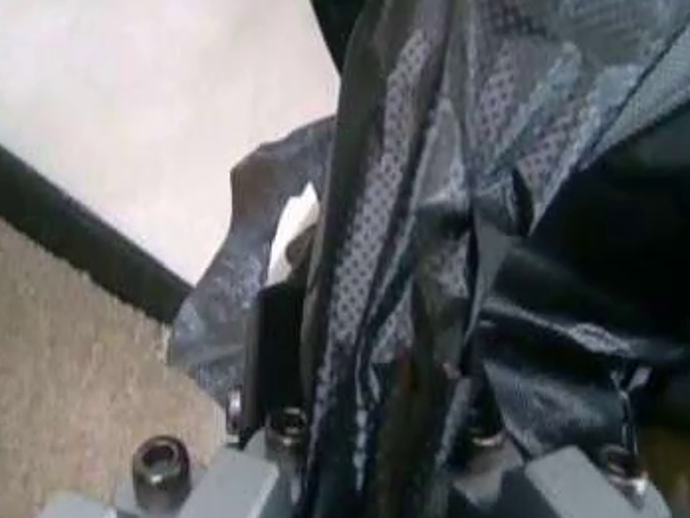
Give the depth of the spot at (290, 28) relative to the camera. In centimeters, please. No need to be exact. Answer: 41 centimeters.
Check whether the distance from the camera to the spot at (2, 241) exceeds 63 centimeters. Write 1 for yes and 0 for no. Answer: 0
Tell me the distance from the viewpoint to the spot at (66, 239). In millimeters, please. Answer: 519 millimeters.
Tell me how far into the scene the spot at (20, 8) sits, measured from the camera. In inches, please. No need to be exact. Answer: 15 inches.
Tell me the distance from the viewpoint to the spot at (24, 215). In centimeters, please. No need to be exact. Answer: 49 centimeters.
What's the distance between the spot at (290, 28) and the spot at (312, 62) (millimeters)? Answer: 27 millimeters.
